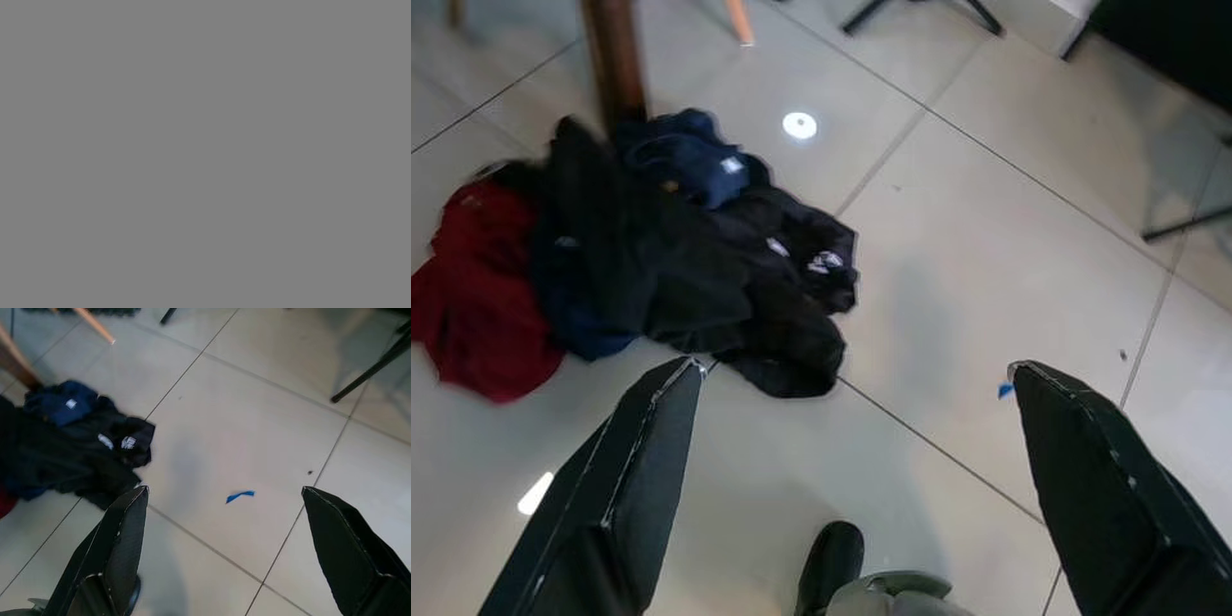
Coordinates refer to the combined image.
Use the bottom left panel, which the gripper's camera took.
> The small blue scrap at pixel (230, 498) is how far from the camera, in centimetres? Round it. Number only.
79
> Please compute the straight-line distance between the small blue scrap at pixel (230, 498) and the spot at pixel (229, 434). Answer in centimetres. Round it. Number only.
22
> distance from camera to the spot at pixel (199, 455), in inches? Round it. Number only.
34
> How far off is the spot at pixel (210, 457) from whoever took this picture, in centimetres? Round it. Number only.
85
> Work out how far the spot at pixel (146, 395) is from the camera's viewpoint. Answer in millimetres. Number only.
973
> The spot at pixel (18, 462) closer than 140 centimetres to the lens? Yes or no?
Yes
